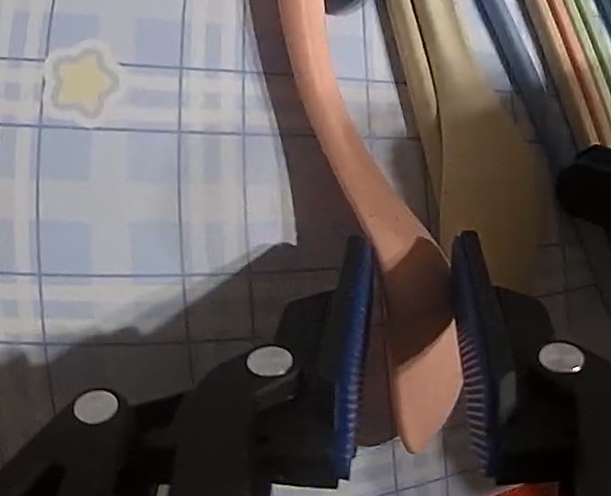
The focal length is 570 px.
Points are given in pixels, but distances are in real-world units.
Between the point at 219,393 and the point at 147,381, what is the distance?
5.7 centimetres

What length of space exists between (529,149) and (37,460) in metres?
0.16

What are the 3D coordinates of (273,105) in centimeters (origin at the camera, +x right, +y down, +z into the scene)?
(-0.9, -3.6, 14.2)

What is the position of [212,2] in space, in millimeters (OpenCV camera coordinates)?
(-26, -62, 136)

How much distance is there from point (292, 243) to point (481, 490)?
97mm

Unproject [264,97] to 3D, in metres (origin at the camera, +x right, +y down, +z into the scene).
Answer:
(-0.011, -0.038, 0.141)

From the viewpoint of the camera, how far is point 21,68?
0.12 metres

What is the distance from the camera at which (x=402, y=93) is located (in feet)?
0.51

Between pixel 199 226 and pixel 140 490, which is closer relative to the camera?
pixel 140 490

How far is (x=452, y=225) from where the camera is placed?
14.7 cm

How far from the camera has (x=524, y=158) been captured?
0.507 ft

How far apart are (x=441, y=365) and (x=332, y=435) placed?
2.45 inches

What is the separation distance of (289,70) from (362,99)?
0.02m

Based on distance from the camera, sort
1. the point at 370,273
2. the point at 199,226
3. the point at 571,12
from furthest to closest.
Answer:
1. the point at 571,12
2. the point at 199,226
3. the point at 370,273

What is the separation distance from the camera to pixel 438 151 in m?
0.15

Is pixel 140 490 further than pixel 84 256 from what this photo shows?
No

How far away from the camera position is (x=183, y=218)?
0.13 meters

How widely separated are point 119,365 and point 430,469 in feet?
0.30

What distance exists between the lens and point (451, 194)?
0.15 meters

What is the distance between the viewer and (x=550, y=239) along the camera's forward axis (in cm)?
17.0

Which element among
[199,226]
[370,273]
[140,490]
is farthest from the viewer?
[199,226]

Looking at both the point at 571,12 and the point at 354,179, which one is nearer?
the point at 354,179

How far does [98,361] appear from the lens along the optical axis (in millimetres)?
127
